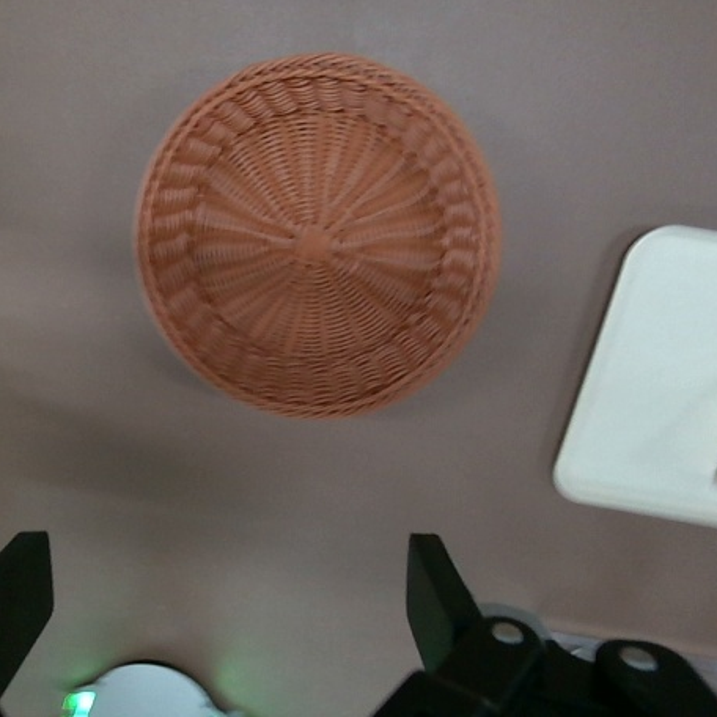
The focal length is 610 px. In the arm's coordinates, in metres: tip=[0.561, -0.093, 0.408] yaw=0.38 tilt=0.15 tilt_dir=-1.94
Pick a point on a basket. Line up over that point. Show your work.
Basket: at (318, 255)
Going straight down, the gripper lands at: (310, 283)
Gap right in the picture: about 0.007 m
Gap up in the picture: about 0.025 m
Picture right, in the arm's axes = (cos(yaw), sin(yaw)) = (cos(0.38), sin(0.38)) = (0.929, 0.371)
Picture up, in the arm's axes = (-sin(yaw), cos(yaw)) = (-0.371, 0.929)
Move = gap right * picture right + gap up * picture up = 0.007 * (0.929, 0.371) + 0.025 * (-0.371, 0.929) = (-0.003, 0.026) m
Goal = tip + move = (0.561, -0.093) + (-0.003, 0.026) = (0.558, -0.067) m
Distance to move = sqrt((-0.003)^2 + 0.026^2) = 0.026 m
Lined up before moving (within 0.02 m)? 0.026 >= 0.02, so no
